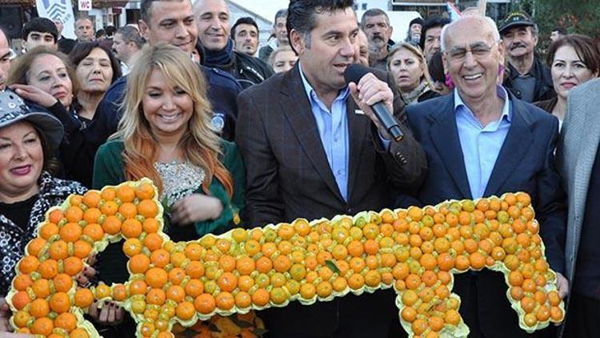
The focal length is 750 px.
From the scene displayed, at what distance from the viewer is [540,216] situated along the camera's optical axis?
11.7ft

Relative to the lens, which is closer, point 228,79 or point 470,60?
point 470,60

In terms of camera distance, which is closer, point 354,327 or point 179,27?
point 354,327

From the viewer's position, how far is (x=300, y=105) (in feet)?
11.6

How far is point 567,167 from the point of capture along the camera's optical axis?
349 centimetres

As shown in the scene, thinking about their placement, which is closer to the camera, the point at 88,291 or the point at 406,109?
the point at 88,291

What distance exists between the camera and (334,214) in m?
3.50

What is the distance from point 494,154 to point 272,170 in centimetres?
105

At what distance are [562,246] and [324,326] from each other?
1.17 meters

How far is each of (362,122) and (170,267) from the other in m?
1.16

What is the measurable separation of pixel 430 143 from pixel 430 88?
3.24 metres

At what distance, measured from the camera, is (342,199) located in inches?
138

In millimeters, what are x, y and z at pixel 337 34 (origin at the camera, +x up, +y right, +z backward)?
(620, 172, -3455)

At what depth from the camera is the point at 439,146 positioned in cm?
354

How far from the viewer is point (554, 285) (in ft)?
11.0

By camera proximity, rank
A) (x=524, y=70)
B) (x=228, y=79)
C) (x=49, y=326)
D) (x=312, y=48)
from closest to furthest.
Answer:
(x=49, y=326) → (x=312, y=48) → (x=228, y=79) → (x=524, y=70)

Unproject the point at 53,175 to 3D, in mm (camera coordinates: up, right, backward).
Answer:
(-33, -1201, -3637)

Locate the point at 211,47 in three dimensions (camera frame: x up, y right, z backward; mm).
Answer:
(924, -674, -5695)

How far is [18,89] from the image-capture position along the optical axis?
13.8 ft

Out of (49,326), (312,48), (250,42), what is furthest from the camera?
(250,42)

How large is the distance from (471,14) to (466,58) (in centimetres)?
33

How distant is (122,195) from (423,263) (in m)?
1.30

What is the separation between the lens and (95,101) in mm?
5770
